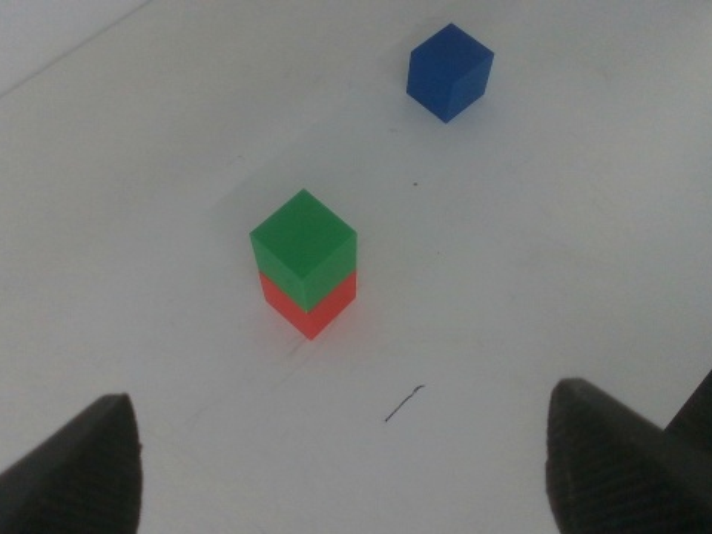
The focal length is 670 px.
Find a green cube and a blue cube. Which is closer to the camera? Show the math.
Green cube: at (303, 239), depth: about 42.7 cm
Blue cube: at (451, 61), depth: about 57.3 cm
Comparison: 42.7 < 57.3
Answer: green cube
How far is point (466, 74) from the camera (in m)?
0.567
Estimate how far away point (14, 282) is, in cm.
55.4
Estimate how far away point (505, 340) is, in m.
0.504
